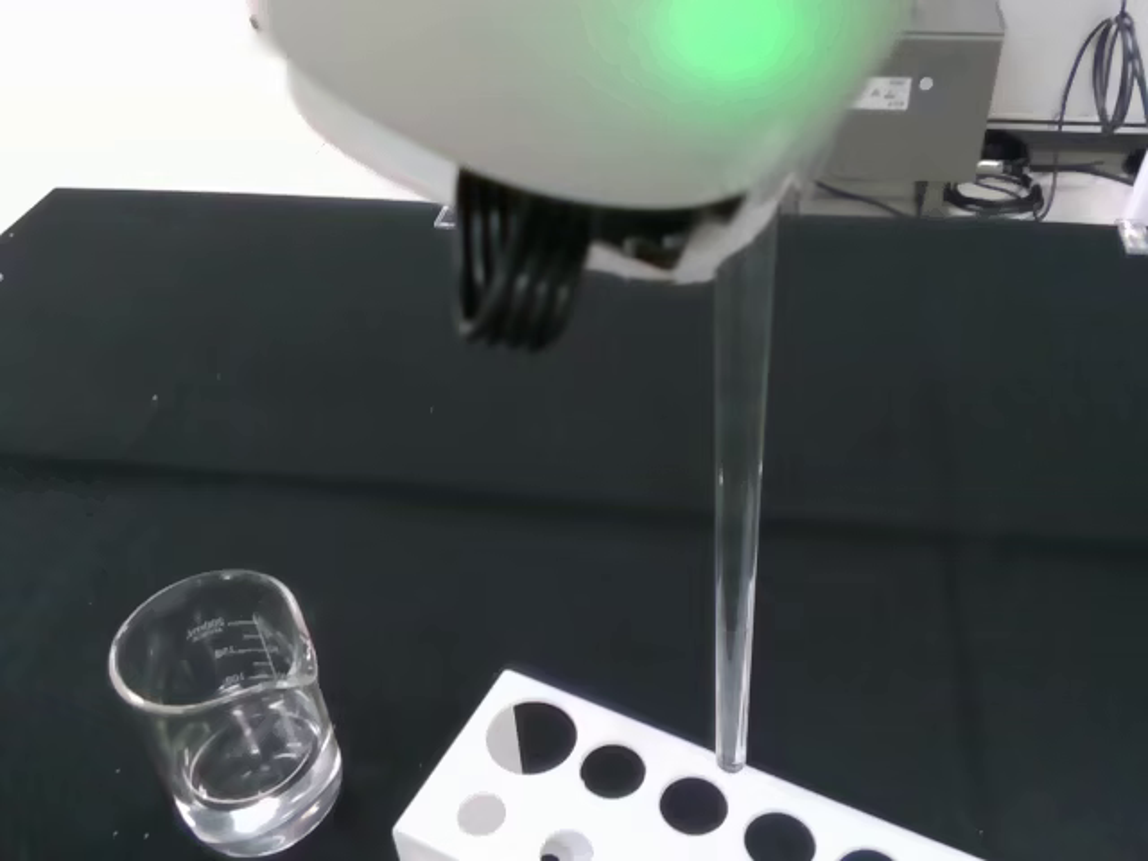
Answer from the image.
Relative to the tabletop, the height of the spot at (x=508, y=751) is 3.2 inches.
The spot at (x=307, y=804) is 0.6 inches above the tabletop.
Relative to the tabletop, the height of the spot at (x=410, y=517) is 0.0 inches.
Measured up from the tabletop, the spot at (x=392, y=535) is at 0.0 inches.
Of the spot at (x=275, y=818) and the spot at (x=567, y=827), the spot at (x=567, y=827) is higher.
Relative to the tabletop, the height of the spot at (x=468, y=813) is 3.6 inches.
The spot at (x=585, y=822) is 3.8 inches above the tabletop.
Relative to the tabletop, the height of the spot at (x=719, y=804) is 3.7 inches.
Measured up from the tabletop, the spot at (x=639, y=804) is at 3.8 inches.
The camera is 16.0 inches above the tabletop.
